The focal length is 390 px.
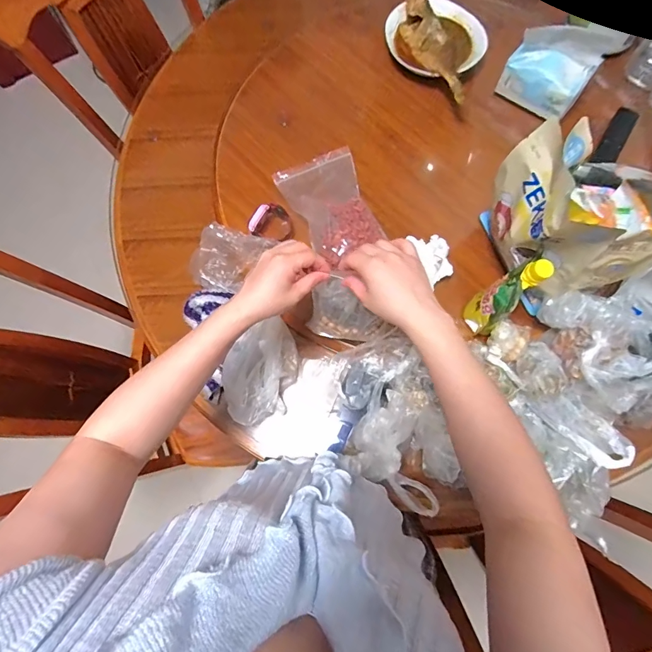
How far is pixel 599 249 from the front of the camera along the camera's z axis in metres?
0.449

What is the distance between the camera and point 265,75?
2.653 ft

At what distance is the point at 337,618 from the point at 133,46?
3.969 ft

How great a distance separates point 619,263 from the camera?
480 mm

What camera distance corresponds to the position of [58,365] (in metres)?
0.726

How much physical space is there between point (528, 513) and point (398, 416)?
0.750ft

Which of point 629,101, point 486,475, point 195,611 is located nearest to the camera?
point 195,611

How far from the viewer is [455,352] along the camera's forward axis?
1.210 ft

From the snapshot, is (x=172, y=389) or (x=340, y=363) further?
(x=340, y=363)

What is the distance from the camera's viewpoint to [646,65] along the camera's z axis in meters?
0.771

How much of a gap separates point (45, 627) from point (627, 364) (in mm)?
643

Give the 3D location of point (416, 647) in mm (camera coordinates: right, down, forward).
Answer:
(52, 186, 227)

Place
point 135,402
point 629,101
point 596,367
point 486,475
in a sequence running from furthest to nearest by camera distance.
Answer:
1. point 629,101
2. point 596,367
3. point 135,402
4. point 486,475

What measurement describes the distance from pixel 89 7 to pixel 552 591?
3.995ft

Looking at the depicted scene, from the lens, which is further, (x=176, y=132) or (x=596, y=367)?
(x=176, y=132)

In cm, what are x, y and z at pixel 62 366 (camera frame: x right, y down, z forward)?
(-49.2, 7.6, 73.4)

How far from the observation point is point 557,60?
2.146 feet

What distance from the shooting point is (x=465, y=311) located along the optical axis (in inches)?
24.92

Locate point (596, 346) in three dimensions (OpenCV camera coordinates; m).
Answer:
(0.358, 0.027, 0.520)

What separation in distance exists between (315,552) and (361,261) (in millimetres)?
273

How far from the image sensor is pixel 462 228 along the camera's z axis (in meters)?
0.698

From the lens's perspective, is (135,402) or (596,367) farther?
(596,367)

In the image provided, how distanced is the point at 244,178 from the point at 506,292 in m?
0.471
